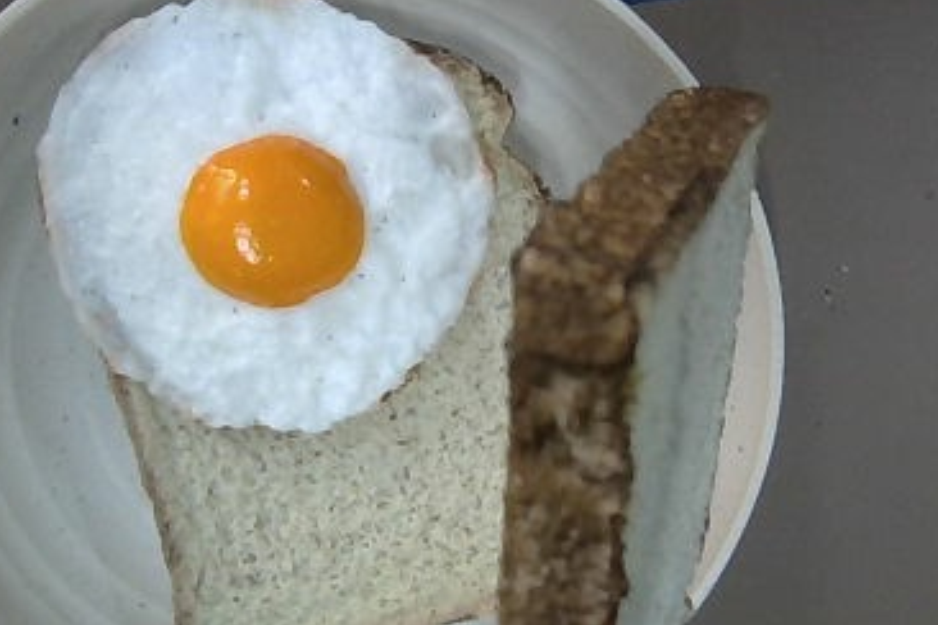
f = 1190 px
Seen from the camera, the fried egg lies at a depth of 23.9 centimeters.
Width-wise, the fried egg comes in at 9.2 centimeters.
